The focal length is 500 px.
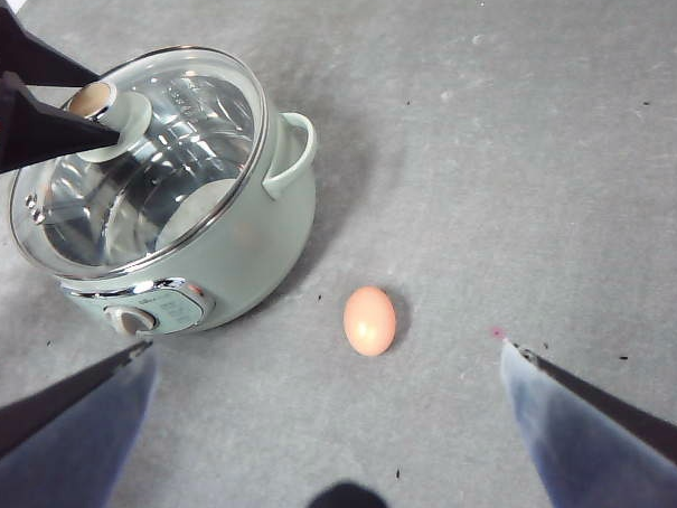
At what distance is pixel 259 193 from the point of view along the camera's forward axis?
0.387 meters

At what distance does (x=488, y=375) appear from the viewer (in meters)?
0.388

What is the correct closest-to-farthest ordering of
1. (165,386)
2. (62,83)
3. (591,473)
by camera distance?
(591,473) → (62,83) → (165,386)

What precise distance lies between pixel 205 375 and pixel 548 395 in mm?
395

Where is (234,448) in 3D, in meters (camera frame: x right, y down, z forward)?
(-0.086, 0.161, 0.419)

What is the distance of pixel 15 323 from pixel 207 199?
0.254 meters

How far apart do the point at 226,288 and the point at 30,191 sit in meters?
0.197

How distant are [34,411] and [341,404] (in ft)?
1.115

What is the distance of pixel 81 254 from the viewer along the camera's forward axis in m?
0.432

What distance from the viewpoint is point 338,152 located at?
1.753 feet

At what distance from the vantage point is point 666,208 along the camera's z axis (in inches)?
15.98

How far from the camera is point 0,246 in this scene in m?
0.619

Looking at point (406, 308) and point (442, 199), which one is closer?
point (406, 308)

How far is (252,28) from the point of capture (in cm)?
67.5

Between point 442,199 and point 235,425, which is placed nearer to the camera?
point 235,425

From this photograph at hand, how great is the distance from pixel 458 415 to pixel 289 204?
21.4 cm

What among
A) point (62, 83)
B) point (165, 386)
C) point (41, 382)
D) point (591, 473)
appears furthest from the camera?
point (41, 382)

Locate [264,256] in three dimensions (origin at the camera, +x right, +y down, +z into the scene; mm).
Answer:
(-61, 2, 418)

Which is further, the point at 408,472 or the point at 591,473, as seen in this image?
the point at 408,472

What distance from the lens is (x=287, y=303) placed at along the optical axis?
1.536 ft

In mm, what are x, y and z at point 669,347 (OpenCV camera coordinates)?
(236, 67, 360)

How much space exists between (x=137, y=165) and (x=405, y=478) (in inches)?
14.82

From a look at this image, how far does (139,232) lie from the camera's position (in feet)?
1.663
